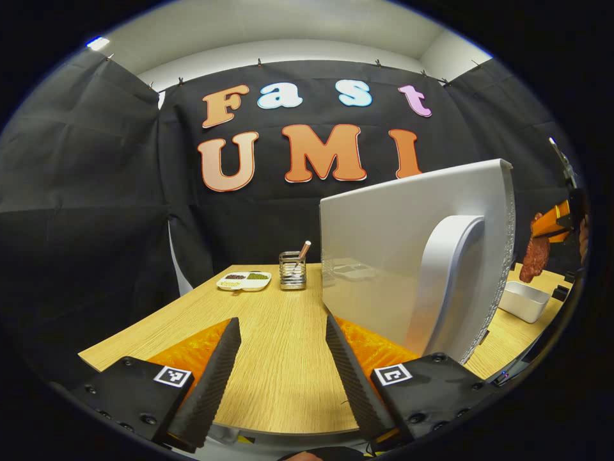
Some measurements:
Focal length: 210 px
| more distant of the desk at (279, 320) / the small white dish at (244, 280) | the small white dish |
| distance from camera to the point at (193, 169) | 86.4 cm |
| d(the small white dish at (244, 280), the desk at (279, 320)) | 27.5 cm |
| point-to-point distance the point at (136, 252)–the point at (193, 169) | 53.2 cm |
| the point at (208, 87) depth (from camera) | 81.5 cm |
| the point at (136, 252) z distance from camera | 63.1 cm |
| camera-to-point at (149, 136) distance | 72.1 cm |
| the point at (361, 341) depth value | 10.9 cm |
